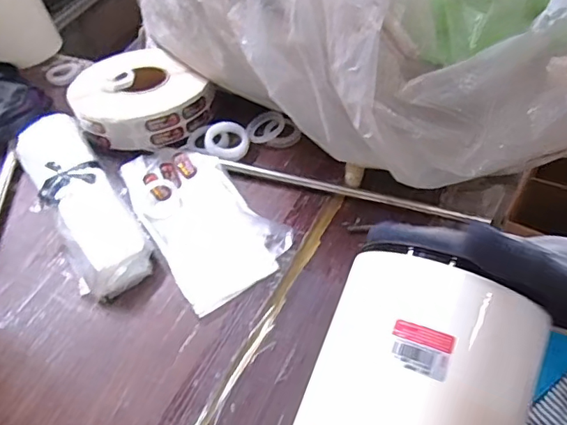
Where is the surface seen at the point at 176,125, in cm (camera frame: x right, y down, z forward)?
(-14.7, -12.1, 72.0)

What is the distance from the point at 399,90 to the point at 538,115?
144 millimetres

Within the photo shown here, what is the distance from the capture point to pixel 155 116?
2.285ft

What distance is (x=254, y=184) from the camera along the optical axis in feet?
2.176

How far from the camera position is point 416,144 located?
0.451 meters

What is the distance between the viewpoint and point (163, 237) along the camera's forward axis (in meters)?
0.620

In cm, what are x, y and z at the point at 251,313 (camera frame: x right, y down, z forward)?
(-3.3, 10.9, 54.3)

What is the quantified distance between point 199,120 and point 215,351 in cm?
36.0

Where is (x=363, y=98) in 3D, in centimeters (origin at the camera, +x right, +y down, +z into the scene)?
(7.3, -10.3, 45.0)

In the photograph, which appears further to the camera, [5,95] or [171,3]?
[5,95]

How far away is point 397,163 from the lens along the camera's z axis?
46.1 centimetres

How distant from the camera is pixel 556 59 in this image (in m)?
0.489

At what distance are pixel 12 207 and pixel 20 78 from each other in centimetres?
34.1

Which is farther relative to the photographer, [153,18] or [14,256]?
[153,18]

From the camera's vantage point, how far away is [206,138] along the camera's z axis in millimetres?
714

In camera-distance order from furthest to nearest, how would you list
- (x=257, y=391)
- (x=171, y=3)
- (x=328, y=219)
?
(x=171, y=3) → (x=328, y=219) → (x=257, y=391)

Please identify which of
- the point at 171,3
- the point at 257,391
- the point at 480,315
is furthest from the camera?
the point at 171,3

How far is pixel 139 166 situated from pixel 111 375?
0.946 ft

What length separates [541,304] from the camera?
27.9cm

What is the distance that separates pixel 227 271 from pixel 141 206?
0.543 ft

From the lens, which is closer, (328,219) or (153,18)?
(328,219)

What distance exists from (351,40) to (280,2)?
0.095m

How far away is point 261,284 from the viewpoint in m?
0.563
